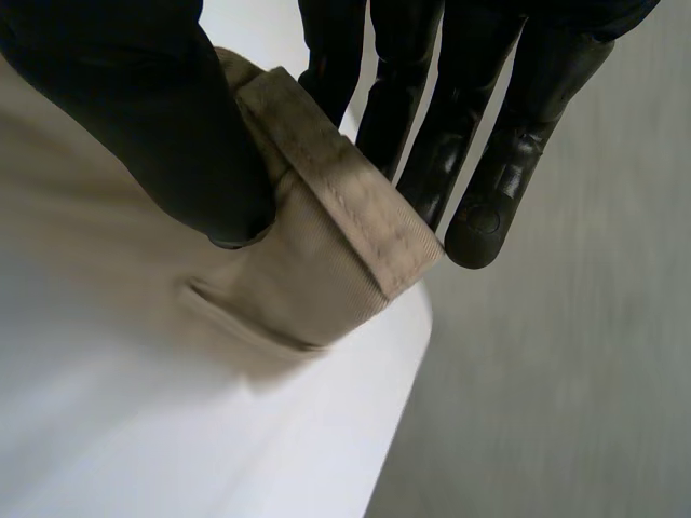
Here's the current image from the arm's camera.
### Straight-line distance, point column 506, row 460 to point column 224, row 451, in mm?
Close to 637 mm.

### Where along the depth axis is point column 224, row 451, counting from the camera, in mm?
Point column 224, row 451 sits about 260 mm away.

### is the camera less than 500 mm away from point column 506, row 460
nope

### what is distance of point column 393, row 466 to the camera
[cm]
Looks like 83.2 cm.

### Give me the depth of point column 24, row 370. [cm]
Point column 24, row 370 sits about 18.4 cm away.

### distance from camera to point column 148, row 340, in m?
Approximately 0.239 m.

